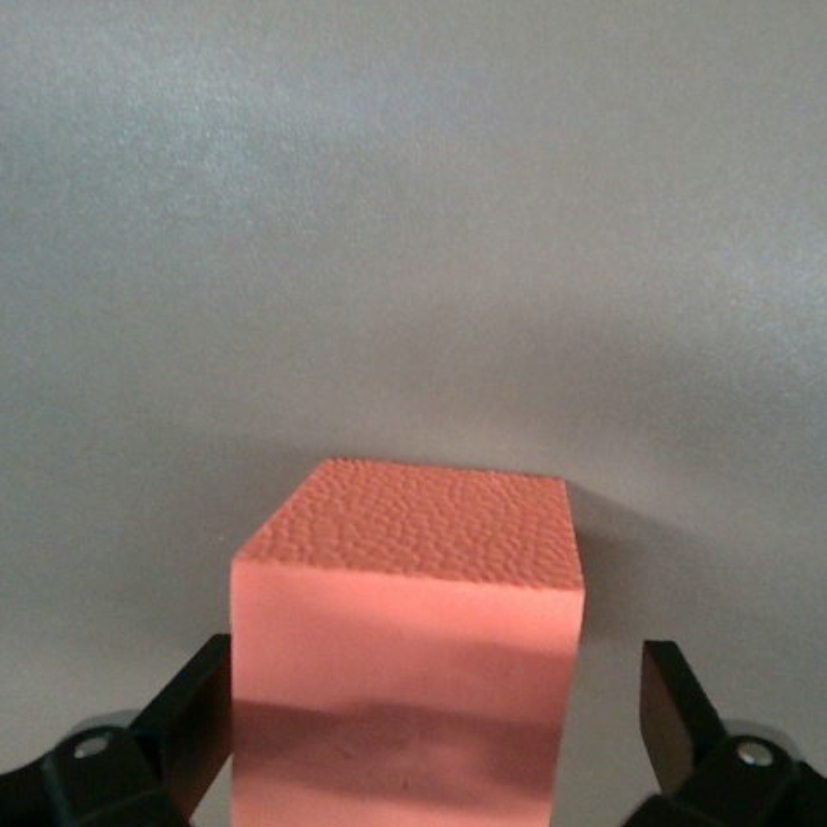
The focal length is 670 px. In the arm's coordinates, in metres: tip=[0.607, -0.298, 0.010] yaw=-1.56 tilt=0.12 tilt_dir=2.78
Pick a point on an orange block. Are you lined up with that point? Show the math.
Orange block: pixel (405, 640)
Where the gripper would land: (445, 673)
Error right in the image ≈ -0.002 m
Error up in the image ≈ 0.034 m
Image right, in the arm's axes = (cos(yaw), sin(yaw)) = (cos(-1.56), sin(-1.56)) = (0.011, -1.000)
Image up, in the arm's axes = (-sin(yaw), cos(yaw)) = (1.000, 0.011)
Move = error right × image right + error up × image up = -0.002 × (0.011, -1.000) + 0.034 × (1.000, 0.011) = (0.034, 0.002) m
Target = tip + move = (0.607, -0.298) + (0.034, 0.002) = (0.641, -0.296) m
Length of the move = √(0.034² + 0.002²) = 0.034 m
Lined up (within 0.02 m)? 0.034 ≥ 0.02, so no
